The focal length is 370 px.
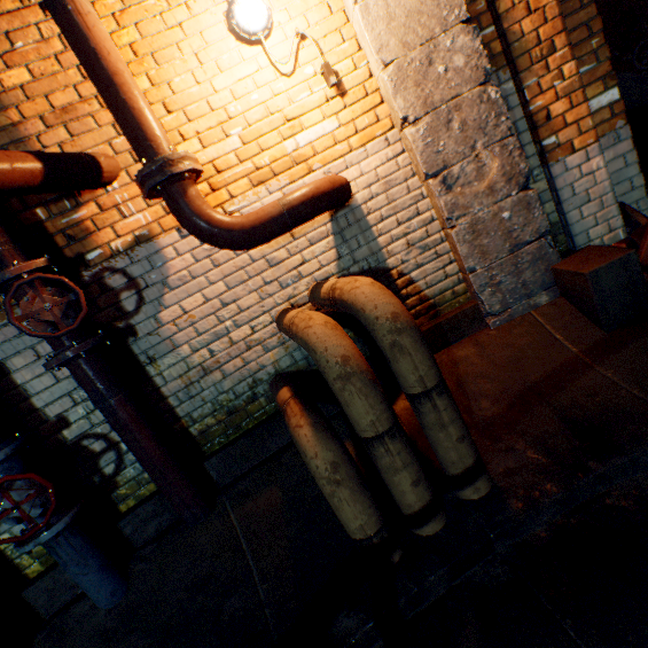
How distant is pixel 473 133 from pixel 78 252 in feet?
9.12

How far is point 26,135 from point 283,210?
64.3 inches

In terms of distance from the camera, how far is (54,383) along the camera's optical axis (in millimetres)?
2442

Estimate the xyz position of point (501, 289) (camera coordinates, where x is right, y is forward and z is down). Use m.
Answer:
(1.38, 2.80, -0.26)

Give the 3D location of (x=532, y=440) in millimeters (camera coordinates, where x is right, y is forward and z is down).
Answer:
(1215, 2067, 684)

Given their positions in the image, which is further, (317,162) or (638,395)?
(317,162)

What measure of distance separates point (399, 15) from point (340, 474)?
111 inches

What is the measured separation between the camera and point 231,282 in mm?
2751

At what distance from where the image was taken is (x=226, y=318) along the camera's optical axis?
2.77m

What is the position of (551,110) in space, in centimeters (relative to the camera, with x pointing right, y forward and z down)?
(160, 258, -149)

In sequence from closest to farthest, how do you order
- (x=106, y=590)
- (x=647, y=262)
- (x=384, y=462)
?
1. (x=384, y=462)
2. (x=106, y=590)
3. (x=647, y=262)

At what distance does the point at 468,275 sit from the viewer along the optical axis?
2.80m

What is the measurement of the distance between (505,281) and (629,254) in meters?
0.75

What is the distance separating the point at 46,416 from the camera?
243 centimetres

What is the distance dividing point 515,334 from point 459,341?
1.38 feet

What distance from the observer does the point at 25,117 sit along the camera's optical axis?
2.37m

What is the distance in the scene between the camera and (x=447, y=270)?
2.96m

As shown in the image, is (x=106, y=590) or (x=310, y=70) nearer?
(x=106, y=590)

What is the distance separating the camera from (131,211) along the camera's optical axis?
8.39ft

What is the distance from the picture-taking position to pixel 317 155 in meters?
2.74

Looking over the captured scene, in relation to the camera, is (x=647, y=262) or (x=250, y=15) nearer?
(x=250, y=15)

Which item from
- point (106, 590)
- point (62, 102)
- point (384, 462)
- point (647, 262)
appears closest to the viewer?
point (384, 462)

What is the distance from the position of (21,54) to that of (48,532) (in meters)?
2.81
